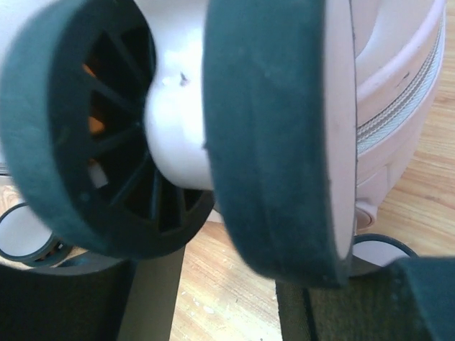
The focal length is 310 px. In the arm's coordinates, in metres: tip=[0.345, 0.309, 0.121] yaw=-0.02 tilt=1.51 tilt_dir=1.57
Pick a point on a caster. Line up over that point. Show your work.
Caster: at (26, 243)
Going straight down, the gripper lands at: (281, 269)
Error right in the picture ≈ -0.214 m
Error up in the picture ≈ 0.033 m
Picture right, in the arm's axes = (cos(yaw), sin(yaw)) = (cos(-0.02), sin(-0.02)) = (1.000, -0.020)
Picture up, in the arm's axes = (-sin(yaw), cos(yaw)) = (0.020, 1.000)
Move = error right × picture right + error up × picture up = -0.214 × (1.000, -0.020) + 0.033 × (0.020, 1.000) = (-0.213, 0.037) m
Goal = tip + move = (0.345, 0.309) + (-0.213, 0.037) = (0.132, 0.346) m
Distance to move = √((-0.213)² + 0.037²) = 0.216 m
Already lined up (within 0.02 m)? 0.216 ≥ 0.02, so no
